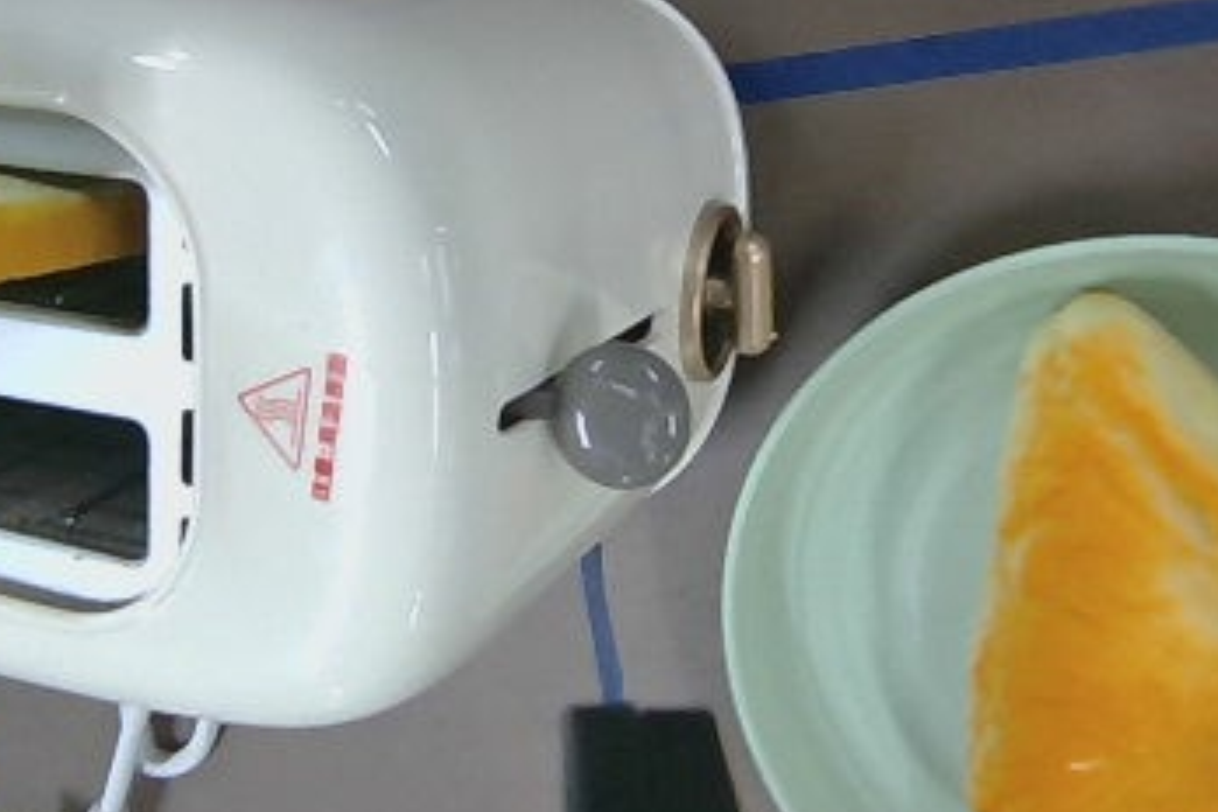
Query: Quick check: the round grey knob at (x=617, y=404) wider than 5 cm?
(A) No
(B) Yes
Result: (A)
